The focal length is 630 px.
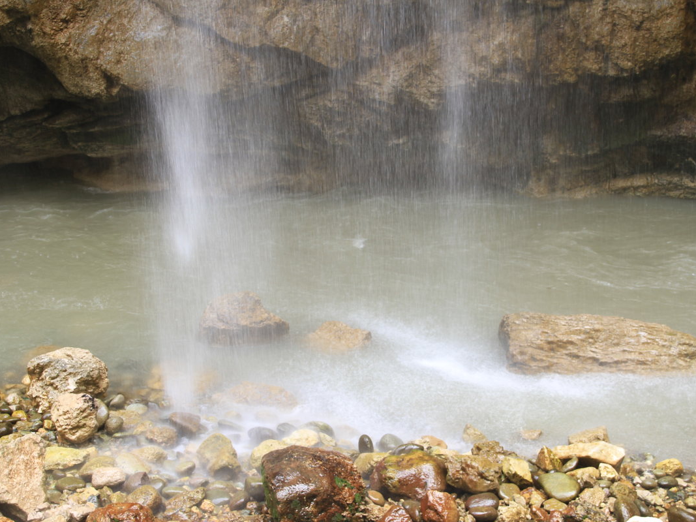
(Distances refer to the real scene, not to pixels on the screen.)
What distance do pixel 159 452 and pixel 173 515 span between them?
69 cm

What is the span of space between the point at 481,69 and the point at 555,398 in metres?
5.98

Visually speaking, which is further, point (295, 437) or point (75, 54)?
point (75, 54)

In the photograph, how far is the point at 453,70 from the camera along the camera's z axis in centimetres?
917

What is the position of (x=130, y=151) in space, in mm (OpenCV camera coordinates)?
(-3587, -1806, 10427)

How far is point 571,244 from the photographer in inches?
308

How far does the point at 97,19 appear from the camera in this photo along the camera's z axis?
8092mm

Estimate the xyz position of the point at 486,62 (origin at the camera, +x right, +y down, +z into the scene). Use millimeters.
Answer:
(2005, -2864, 9015)

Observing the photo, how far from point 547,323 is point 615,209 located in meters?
4.98

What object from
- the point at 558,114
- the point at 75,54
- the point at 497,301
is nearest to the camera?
the point at 497,301

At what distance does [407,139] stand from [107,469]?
7.74 metres

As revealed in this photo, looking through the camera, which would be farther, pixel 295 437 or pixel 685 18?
pixel 685 18

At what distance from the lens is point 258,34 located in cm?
858

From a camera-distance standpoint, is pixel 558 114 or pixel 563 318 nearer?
pixel 563 318

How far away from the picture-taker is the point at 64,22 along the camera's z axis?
315 inches

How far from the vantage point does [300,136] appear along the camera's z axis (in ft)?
34.1

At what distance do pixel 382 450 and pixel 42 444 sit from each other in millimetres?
2012

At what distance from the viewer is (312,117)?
999 cm

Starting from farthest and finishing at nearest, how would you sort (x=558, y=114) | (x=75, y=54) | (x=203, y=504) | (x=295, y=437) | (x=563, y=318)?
(x=558, y=114), (x=75, y=54), (x=563, y=318), (x=295, y=437), (x=203, y=504)

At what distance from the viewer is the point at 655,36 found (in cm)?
844

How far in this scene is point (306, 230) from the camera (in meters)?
8.78

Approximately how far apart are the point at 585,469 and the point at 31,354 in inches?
168

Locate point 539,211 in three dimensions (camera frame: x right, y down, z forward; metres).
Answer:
(2.85, -0.74, 9.32)
